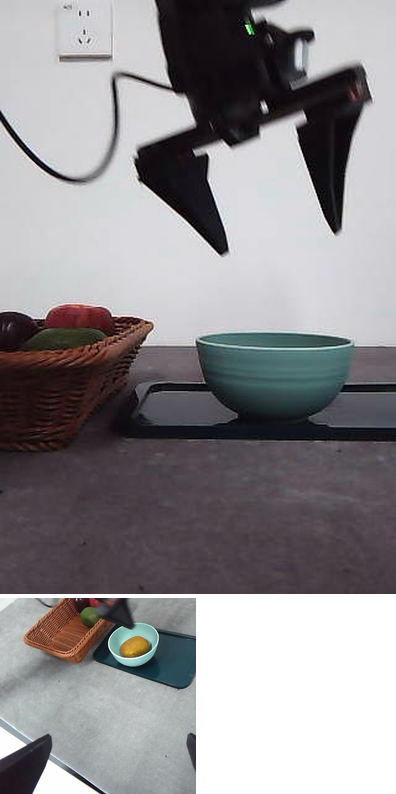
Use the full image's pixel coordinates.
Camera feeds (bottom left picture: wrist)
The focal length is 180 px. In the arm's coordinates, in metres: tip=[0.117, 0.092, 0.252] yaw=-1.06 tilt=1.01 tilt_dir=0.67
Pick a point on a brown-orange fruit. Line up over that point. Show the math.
Brown-orange fruit: pixel (135, 646)
Spot straight below the gripper: (151, 793)
Offset right in the picture: about -0.005 m
Offset up in the picture: about 0.306 m
Picture right, in the arm's axes = (cos(yaw), sin(yaw)) = (cos(-1.06), sin(-1.06)) = (0.489, -0.872)
Picture up, in the arm's axes = (-sin(yaw), cos(yaw)) = (0.872, 0.489)
Move = offset right * picture right + offset up * picture up = -0.005 * (0.489, -0.872) + 0.306 * (0.872, 0.489) = (0.264, 0.154) m
Target = tip + move = (0.117, 0.092) + (0.264, 0.154) = (0.381, 0.246) m
Length of the move = sqrt(0.264^2 + 0.154^2) = 0.306 m
Lined up before the move (within 0.02 m)? 0.306 >= 0.02, so no
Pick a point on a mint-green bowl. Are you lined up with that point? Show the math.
Mint-green bowl: pixel (133, 661)
Spot straight below the gripper: (151, 793)
Offset right in the picture: about -0.012 m
Offset up in the picture: about 0.262 m
Picture right, in the arm's axes = (cos(yaw), sin(yaw)) = (cos(-1.06), sin(-1.06)) = (0.489, -0.872)
Picture up, in the arm's axes = (-sin(yaw), cos(yaw)) = (0.872, 0.489)
Move = offset right * picture right + offset up * picture up = -0.012 * (0.489, -0.872) + 0.262 * (0.872, 0.489) = (0.223, 0.139) m
Target = tip + move = (0.117, 0.092) + (0.223, 0.139) = (0.340, 0.231) m
Length of the move = sqrt(0.223^2 + 0.139^2) = 0.263 m
Lined up (within 0.02 m)? 0.263 >= 0.02, so no
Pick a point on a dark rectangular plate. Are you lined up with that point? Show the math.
Dark rectangular plate: pixel (177, 659)
Spot straight below the gripper: (151, 793)
Offset right in the picture: about 0.091 m
Offset up in the picture: about 0.287 m
Picture right, in the arm's axes = (cos(yaw), sin(yaw)) = (cos(-1.06), sin(-1.06)) = (0.489, -0.872)
Picture up, in the arm's axes = (-sin(yaw), cos(yaw)) = (0.872, 0.489)
Move = offset right * picture right + offset up * picture up = 0.091 * (0.489, -0.872) + 0.287 * (0.872, 0.489) = (0.295, 0.061) m
Target = tip + move = (0.117, 0.092) + (0.295, 0.061) = (0.412, 0.153) m
Length of the move = sqrt(0.295^2 + 0.061^2) = 0.301 m
Lined up (within 0.02 m)? 0.301 >= 0.02, so no
